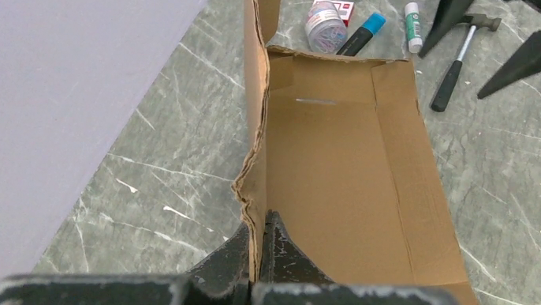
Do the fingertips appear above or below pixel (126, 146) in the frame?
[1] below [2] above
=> 1
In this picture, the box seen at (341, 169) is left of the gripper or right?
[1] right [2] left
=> 1
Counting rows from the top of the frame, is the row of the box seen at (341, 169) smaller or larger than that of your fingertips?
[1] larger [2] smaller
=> 2
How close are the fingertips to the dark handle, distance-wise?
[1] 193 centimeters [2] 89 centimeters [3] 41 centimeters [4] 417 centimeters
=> 3
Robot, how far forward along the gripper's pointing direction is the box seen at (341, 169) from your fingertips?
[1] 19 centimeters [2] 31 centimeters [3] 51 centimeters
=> 1
